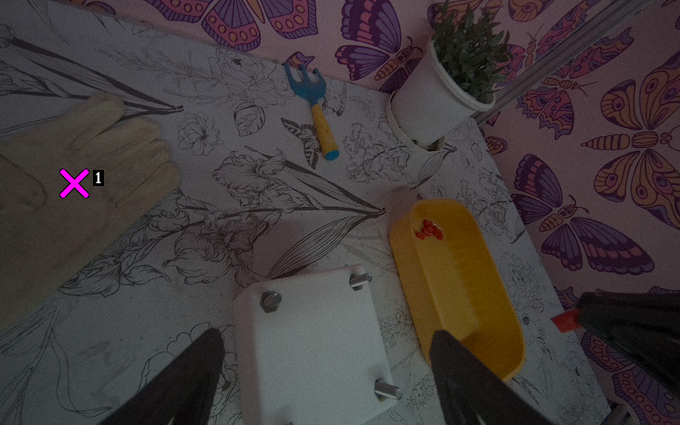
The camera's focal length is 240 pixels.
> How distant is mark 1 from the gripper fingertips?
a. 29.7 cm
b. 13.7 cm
a
